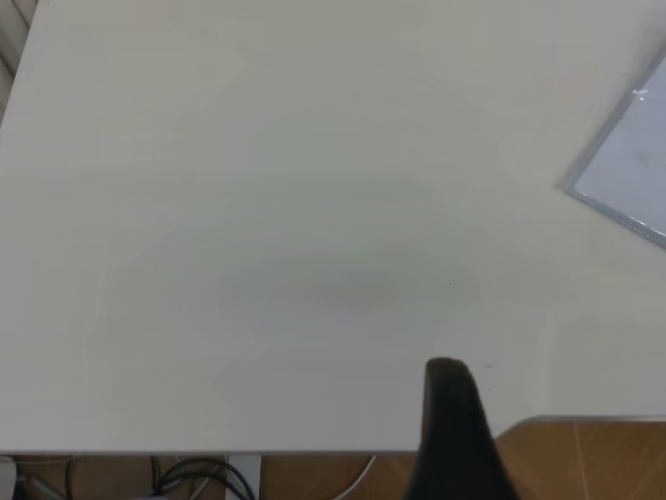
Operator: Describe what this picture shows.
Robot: A mostly empty white tabletop seen from above, with part of a flat, clear-edged sheet or sleeve at the right, a black gripper finger at the bottom, and cables over a brown floor below.
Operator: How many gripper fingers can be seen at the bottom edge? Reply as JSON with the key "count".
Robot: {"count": 1}
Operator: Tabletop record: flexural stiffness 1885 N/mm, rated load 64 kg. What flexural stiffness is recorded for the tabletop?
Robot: 1885 N/mm
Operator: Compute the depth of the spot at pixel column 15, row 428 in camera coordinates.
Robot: 45.8cm
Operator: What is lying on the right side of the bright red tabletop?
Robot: The tabletop is white, not red; a flat, clear-edged sheet or sleeve lies there.
